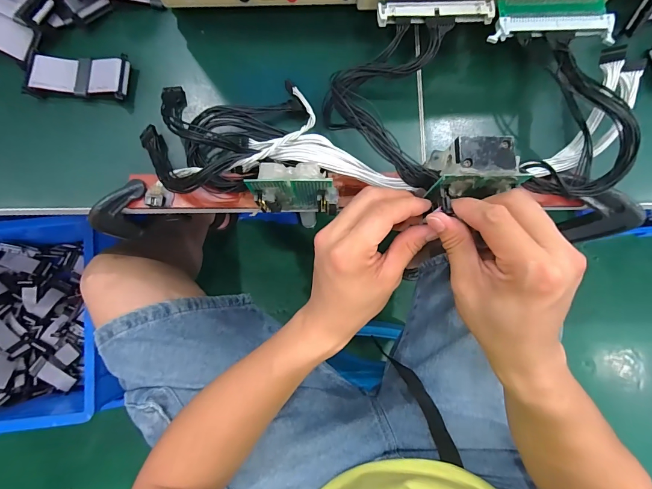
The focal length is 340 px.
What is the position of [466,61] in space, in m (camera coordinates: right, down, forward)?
(0.141, -0.184, 0.336)

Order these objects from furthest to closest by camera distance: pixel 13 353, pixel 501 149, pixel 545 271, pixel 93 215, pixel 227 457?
1. pixel 13 353
2. pixel 227 457
3. pixel 93 215
4. pixel 501 149
5. pixel 545 271

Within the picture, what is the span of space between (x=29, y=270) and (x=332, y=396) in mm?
704

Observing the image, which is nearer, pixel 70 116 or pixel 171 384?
pixel 70 116

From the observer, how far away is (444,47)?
334 millimetres

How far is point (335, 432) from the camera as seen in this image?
40.6 cm

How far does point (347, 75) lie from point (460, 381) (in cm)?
39.6

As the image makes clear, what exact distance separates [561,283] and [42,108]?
17.83 inches

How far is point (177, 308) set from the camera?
0.40 m

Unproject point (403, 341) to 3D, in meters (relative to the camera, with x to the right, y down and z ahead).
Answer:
(0.118, 0.149, 0.513)

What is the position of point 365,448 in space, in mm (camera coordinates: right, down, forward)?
(47, 242, 397)

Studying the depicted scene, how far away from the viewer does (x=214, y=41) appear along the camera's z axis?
335mm

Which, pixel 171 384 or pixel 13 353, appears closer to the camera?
pixel 171 384

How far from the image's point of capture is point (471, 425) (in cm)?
41.5

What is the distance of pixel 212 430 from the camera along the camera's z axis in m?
0.30

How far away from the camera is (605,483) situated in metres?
0.28

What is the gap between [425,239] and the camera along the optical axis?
0.889 ft

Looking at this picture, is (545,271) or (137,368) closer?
(545,271)

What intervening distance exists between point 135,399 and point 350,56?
0.44 metres

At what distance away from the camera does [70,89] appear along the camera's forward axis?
310mm

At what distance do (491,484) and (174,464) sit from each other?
34.5 centimetres

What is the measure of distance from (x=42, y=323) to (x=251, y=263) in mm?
539

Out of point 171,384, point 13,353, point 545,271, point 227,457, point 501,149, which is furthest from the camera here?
point 13,353
